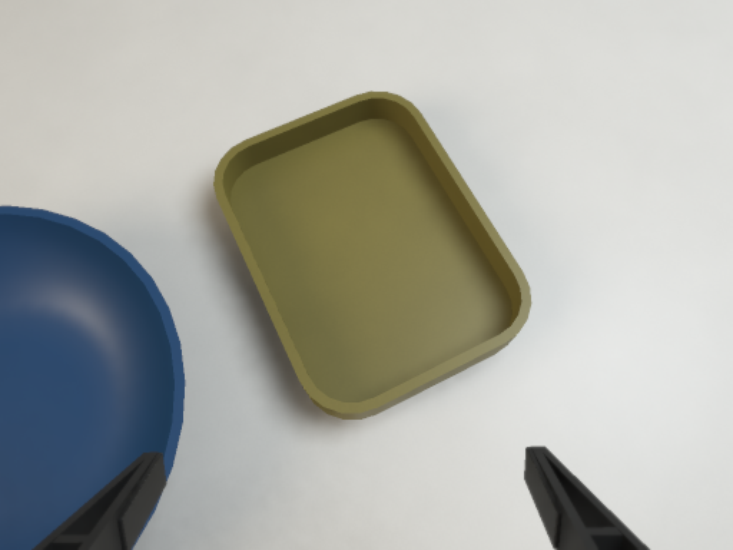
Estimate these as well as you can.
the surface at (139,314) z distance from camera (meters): 0.182
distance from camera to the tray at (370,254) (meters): 0.205
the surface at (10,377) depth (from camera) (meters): 0.188
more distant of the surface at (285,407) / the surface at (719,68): surface at (719,68)
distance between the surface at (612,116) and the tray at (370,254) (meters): 0.116
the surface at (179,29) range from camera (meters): 0.247
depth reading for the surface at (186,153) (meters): 0.224
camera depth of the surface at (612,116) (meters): 0.230
